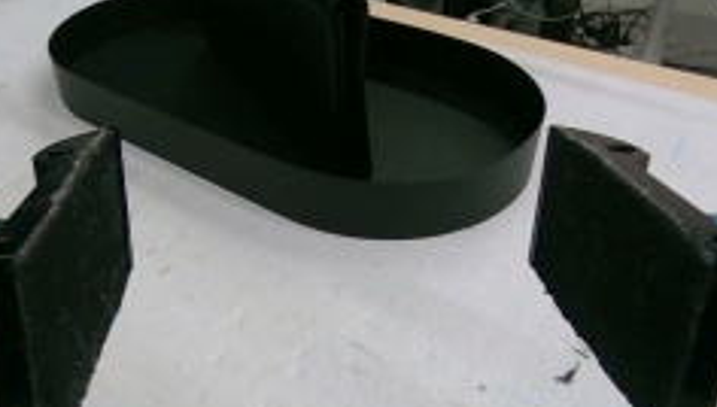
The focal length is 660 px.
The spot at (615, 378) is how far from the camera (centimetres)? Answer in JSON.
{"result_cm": 9.6}
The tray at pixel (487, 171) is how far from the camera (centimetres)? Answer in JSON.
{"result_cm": 27.8}
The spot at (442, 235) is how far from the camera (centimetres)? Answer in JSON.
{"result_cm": 28.9}
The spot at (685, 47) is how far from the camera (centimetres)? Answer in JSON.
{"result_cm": 203.9}
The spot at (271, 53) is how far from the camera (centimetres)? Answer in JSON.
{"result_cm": 33.5}
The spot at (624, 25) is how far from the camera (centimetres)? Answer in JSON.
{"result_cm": 200.7}
